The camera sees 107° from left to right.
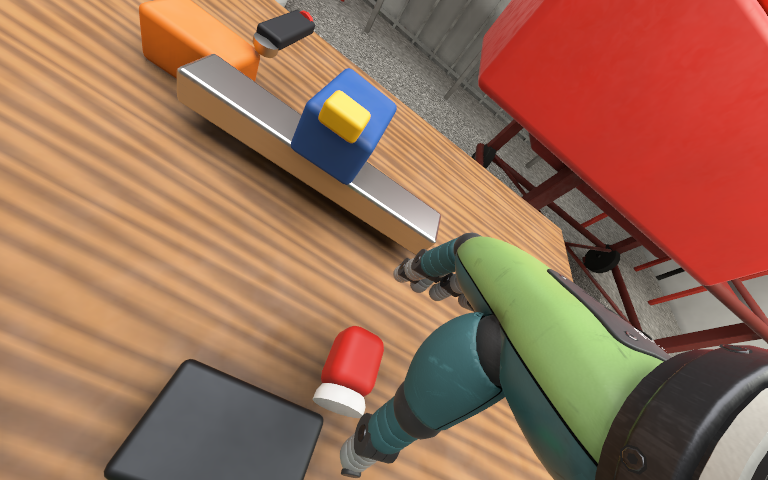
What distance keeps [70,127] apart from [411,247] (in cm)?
30.7

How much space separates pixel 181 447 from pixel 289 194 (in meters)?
0.219

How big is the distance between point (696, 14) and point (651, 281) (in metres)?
3.691

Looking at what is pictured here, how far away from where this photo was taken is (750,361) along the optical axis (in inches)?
1.96

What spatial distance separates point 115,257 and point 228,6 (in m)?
0.406

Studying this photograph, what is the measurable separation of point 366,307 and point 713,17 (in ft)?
3.313

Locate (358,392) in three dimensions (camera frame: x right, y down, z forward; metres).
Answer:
(-0.017, 0.103, 0.191)

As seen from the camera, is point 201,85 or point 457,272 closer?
point 457,272

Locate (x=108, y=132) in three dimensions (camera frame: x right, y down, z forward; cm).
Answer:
(-22.9, -8.9, 23.6)

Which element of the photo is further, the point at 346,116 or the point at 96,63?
the point at 96,63

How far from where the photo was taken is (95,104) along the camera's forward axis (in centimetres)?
24.1

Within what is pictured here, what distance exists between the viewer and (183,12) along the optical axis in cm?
27.2

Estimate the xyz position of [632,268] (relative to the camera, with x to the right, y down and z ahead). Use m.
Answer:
(2.755, 0.316, 3.141)

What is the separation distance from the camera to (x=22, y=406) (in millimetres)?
147

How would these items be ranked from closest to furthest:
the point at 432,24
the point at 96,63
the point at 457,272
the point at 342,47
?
the point at 457,272 → the point at 96,63 → the point at 342,47 → the point at 432,24

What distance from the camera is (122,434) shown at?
0.525 feet

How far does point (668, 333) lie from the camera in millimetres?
2743

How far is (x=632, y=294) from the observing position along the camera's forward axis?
274.7cm

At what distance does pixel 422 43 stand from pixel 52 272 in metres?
3.432

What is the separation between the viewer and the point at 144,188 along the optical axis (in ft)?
0.751

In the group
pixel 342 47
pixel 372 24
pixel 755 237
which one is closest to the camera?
pixel 755 237

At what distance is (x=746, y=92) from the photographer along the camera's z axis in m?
0.709
